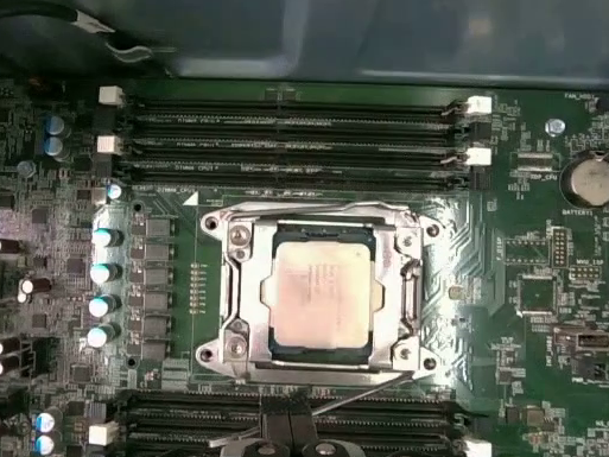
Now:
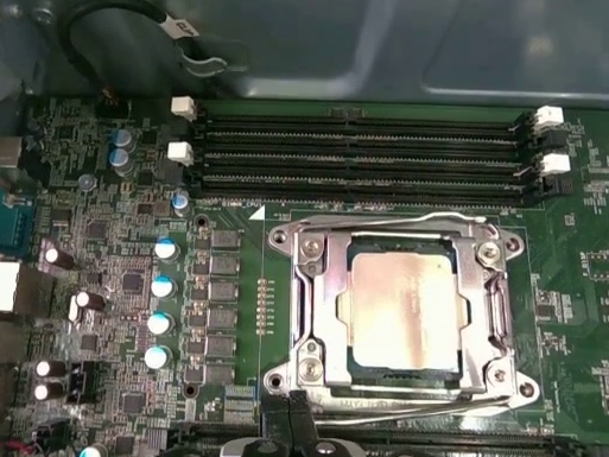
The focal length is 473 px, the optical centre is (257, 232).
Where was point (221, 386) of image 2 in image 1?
[158, 359]
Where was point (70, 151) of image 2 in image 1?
[8, 135]
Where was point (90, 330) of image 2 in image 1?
[40, 310]
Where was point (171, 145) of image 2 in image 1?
[100, 138]
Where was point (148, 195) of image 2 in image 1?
[86, 181]
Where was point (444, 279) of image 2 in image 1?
[362, 266]
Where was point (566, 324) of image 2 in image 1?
[474, 305]
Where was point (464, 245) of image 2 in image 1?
[385, 233]
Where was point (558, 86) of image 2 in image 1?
[496, 68]
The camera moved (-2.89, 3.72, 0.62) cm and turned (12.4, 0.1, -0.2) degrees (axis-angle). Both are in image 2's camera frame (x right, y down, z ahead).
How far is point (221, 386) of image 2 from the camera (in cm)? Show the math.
In image 1: (158, 359)
Lens distortion: small
With the camera's turn undone = (158, 359) rotated by (-12.4, -0.1, 0.2) degrees = (148, 477)
Shift in y = 477 - 386 = 91 px
Pixels from centre = 477 - 232 = 245 px
Depth = (focal length * move down - pixels from centre * move ahead) / shift = (473 * 3.72 - 245 * 0.62) / 91 = (1759.56 - 151.9) / 91 = 1607.66 / 91 = 17.7 cm
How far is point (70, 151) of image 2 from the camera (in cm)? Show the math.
In image 1: (8, 135)
Lens distortion: small
With the camera's turn undone = (8, 135) rotated by (-12.4, -0.1, 0.2) degrees = (12, 238)
Shift in y = 238 - 151 = 87 px
Pixels from centre = 238 - 232 = 6 px
Depth = (focal length * move down - pixels from centre * move ahead) / shift = (473 * 3.72 - 6 * 0.62) / 87 = (1759.56 - 3.72) / 87 = 1755.84 / 87 = 20.2 cm
